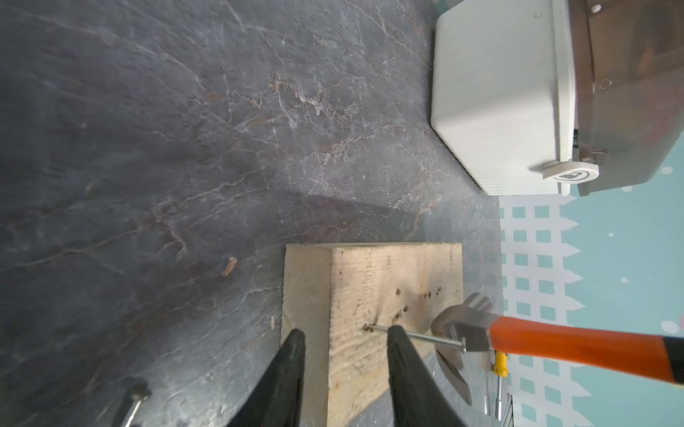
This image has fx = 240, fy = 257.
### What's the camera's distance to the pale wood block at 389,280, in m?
about 0.148 m

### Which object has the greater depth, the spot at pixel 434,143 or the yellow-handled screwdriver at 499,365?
the yellow-handled screwdriver at 499,365

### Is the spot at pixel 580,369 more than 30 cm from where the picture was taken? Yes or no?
yes

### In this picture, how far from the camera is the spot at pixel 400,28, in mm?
about 264 mm

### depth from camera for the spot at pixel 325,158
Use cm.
about 16.7 cm

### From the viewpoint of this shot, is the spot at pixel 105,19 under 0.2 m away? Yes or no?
yes

